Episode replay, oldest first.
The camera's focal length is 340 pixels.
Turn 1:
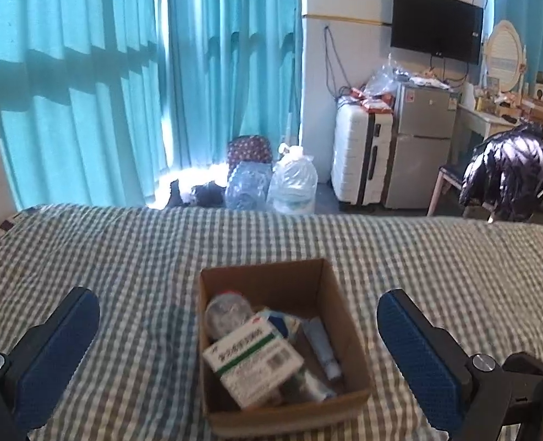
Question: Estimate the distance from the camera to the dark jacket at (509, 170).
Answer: 120.2 cm

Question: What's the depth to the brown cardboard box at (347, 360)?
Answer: 41.9 cm

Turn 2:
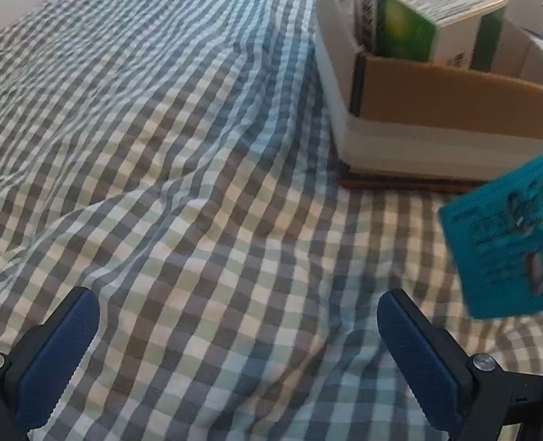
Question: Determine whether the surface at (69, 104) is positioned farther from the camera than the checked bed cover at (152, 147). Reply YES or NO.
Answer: YES

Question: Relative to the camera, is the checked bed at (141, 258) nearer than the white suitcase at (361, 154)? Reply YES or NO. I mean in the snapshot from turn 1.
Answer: YES

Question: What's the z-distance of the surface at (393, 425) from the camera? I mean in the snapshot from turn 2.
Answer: 12.8 cm

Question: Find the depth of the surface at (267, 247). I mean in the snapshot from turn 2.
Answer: 20.2 cm

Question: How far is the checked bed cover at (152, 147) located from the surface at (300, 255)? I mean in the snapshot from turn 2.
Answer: 13.0 cm

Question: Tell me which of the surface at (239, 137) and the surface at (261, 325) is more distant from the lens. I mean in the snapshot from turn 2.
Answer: The surface at (239, 137)

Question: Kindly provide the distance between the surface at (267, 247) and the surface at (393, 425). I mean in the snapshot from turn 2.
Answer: 12.4 cm

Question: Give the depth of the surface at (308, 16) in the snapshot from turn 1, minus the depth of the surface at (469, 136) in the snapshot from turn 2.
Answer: 168.7 cm

